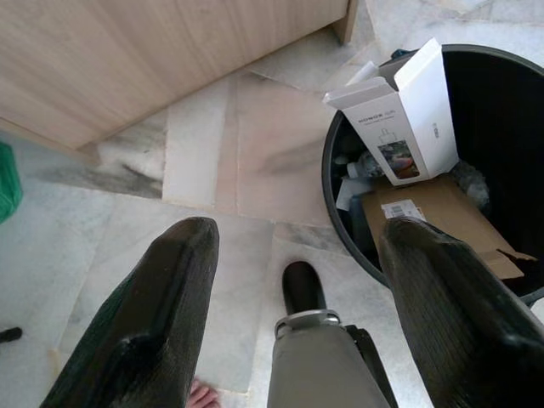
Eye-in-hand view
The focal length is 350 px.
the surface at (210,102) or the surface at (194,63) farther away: the surface at (210,102)
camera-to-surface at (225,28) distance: 50.1 centimetres
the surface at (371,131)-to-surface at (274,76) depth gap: 29.6 centimetres
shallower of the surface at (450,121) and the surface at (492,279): the surface at (492,279)
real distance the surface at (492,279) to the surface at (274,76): 69.3 centimetres
